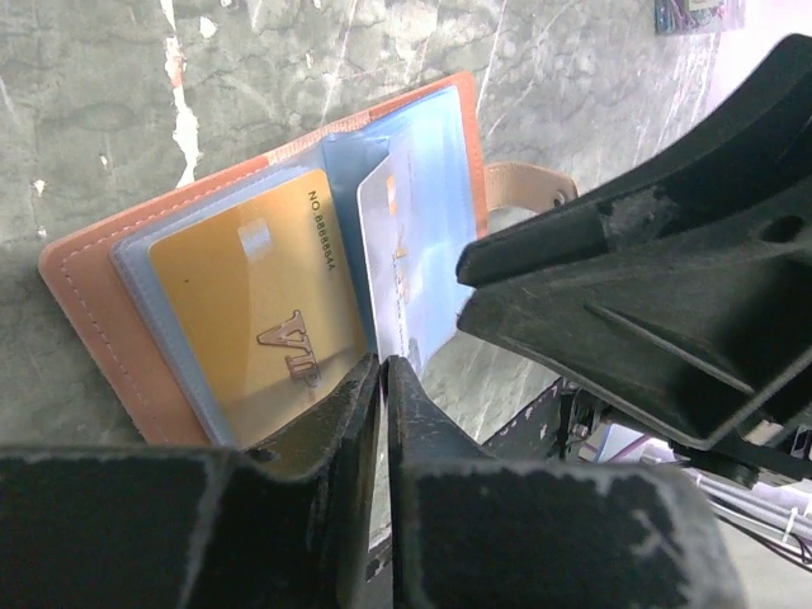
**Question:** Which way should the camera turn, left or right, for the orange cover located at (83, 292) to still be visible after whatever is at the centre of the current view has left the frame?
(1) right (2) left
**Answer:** (2) left

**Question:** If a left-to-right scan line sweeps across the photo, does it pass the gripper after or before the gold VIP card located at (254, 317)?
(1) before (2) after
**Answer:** (2) after

